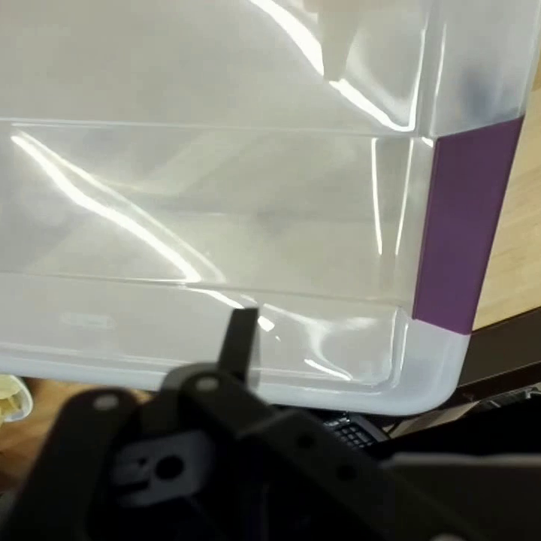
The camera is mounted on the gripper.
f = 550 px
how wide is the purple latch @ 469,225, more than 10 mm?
yep
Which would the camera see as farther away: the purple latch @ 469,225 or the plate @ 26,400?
the plate
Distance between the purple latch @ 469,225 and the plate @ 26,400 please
61 cm
